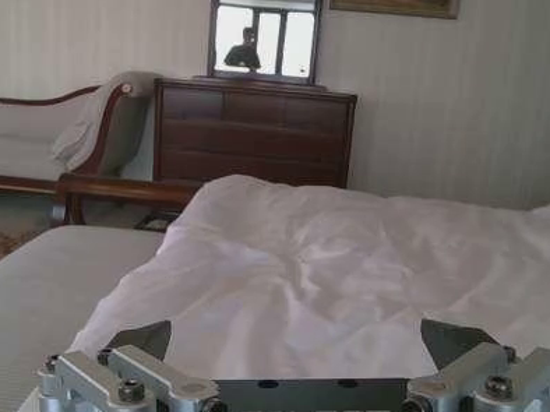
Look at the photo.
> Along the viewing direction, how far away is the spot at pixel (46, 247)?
Maybe 149.9 centimetres.
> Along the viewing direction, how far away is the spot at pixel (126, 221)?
Maybe 334.5 centimetres.
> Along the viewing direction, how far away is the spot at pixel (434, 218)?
Maybe 144.5 centimetres.
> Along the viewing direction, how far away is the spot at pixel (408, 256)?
Maybe 111.2 centimetres.
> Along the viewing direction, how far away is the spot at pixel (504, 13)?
Maybe 341.8 centimetres.
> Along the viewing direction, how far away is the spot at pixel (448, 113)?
Maybe 357.3 centimetres.
